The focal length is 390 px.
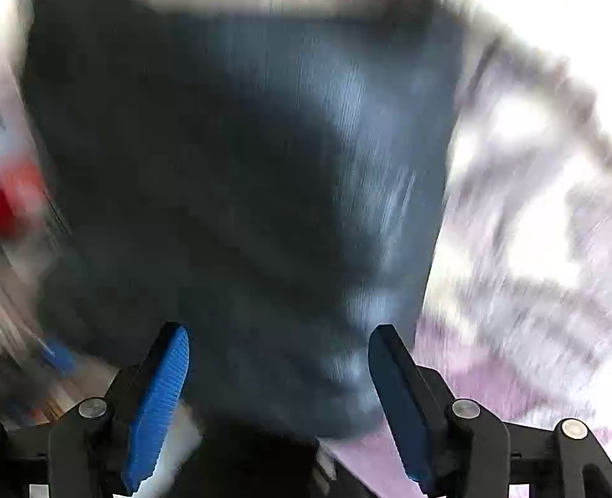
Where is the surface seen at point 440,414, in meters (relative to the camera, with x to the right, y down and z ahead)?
(0.031, 0.037, 0.079)

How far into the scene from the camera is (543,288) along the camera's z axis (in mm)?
168

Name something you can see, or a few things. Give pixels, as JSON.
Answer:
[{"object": "garment", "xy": [241, 168]}]

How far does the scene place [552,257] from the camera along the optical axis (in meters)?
0.160

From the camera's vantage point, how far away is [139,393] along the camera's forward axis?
82mm

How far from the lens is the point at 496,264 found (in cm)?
17.6

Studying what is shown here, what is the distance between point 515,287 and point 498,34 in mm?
119

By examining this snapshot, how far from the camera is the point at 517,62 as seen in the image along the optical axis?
130 millimetres

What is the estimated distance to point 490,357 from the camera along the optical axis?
0.649 feet

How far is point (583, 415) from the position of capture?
6.83 inches

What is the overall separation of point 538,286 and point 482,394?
0.080m

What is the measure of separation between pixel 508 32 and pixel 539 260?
10.4 cm

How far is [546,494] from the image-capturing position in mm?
58

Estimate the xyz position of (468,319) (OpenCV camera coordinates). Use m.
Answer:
(0.087, 0.038, 0.195)

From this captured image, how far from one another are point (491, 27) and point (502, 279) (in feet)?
0.386
